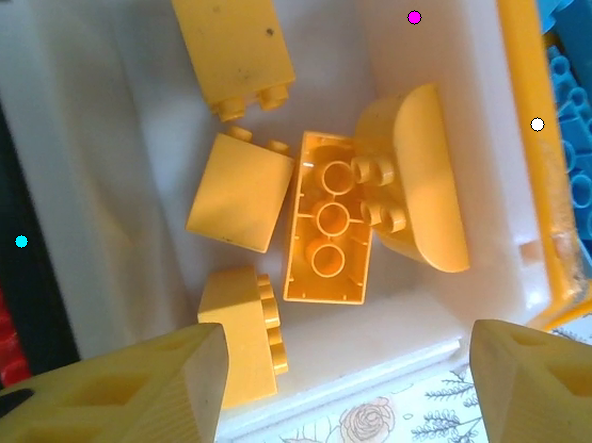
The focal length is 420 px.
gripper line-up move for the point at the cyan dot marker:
left 2.8 inches; up 0.9 inches
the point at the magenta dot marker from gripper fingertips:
4.0 inches
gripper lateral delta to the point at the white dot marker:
right 2.0 inches
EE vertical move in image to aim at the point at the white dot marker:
up
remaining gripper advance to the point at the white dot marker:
1.6 inches
